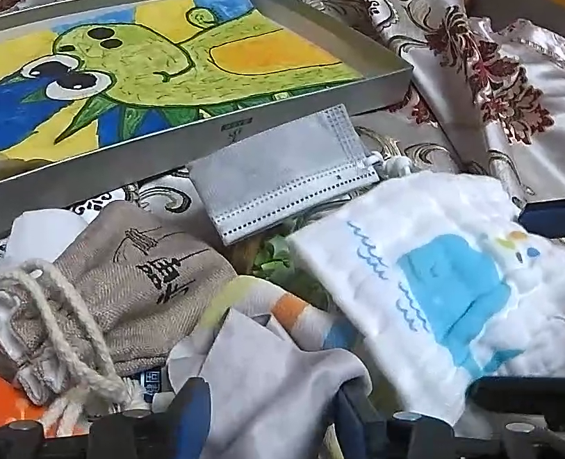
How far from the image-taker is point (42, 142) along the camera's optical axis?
33.0cm

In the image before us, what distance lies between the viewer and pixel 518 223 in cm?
21.5

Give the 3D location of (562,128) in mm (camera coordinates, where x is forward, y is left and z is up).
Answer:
(402, -244, 93)

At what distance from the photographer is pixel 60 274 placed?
16.6 cm

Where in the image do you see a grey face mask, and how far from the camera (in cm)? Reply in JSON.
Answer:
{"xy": [281, 175], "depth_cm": 25.4}

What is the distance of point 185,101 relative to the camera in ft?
1.28

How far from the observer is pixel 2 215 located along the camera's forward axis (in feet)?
0.84

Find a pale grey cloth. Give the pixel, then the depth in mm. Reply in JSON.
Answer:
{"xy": [266, 383], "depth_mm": 155}

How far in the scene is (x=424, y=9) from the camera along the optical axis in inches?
19.86

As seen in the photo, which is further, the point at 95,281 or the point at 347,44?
the point at 347,44

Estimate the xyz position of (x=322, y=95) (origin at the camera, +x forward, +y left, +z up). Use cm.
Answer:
(36.7, -2.9, 9.7)

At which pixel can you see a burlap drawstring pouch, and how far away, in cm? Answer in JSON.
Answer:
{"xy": [126, 285], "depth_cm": 19.0}

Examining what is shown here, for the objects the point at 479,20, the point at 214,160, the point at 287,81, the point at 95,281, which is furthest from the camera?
the point at 479,20

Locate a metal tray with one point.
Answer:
[196, 154]

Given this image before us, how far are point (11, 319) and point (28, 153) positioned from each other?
0.20 meters

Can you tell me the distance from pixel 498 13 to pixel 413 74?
226 mm

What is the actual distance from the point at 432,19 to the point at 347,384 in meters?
0.45

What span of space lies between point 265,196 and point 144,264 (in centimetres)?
7.2

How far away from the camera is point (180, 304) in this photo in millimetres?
214

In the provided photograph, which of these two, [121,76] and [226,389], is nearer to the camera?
[226,389]

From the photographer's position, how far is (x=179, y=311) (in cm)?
21.4
